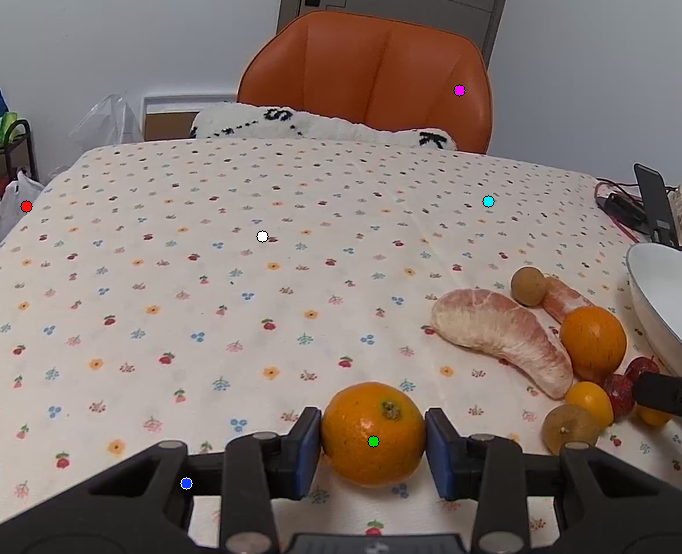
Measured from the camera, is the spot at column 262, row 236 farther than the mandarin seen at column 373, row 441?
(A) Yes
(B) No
A
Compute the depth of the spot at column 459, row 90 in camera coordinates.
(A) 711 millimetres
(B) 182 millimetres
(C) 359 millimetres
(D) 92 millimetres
A
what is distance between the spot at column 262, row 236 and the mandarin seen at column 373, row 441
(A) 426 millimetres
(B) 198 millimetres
B
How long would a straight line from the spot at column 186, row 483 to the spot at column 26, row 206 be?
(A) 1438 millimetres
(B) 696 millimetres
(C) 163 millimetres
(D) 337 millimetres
A
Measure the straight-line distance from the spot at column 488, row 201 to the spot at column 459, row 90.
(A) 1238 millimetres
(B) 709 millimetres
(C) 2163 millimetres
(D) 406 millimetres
D
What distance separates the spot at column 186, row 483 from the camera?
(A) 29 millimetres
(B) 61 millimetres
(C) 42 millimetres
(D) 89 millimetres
D
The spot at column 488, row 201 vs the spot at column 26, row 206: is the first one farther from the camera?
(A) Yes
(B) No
B
